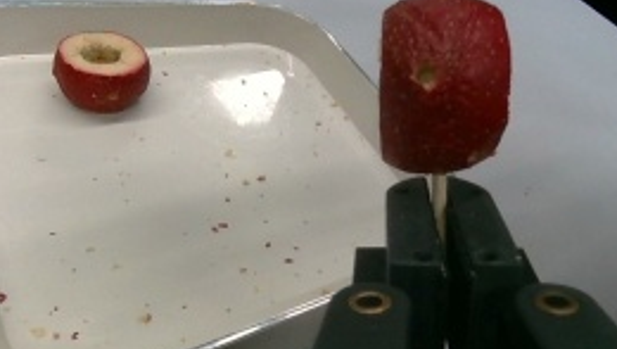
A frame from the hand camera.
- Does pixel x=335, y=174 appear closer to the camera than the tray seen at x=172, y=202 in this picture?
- No
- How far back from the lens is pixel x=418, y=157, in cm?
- Maybe 7.8 centimeters.
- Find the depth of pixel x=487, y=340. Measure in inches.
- Pixel x=487, y=340 sits about 2.7 inches away.
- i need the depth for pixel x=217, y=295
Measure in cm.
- Depth: 15.0 centimeters.
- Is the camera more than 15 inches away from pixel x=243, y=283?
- No
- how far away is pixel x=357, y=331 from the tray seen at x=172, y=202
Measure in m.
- Just about 0.120 meters.
